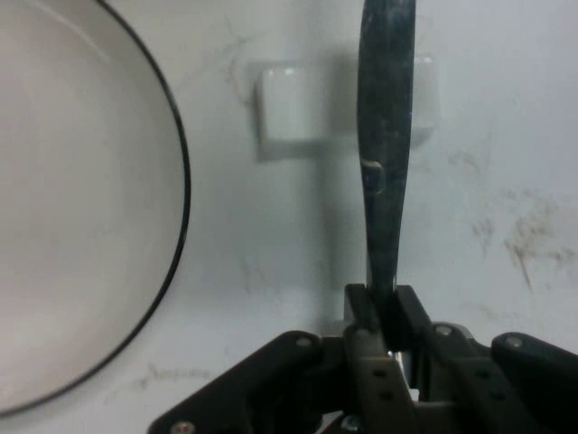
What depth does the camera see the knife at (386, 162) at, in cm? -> 16.6
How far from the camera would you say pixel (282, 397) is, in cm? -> 12.3
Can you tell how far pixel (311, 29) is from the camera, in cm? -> 22.7
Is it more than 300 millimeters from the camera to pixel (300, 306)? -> no
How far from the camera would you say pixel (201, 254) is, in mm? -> 227
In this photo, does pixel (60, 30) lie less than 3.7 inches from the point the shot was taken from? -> no
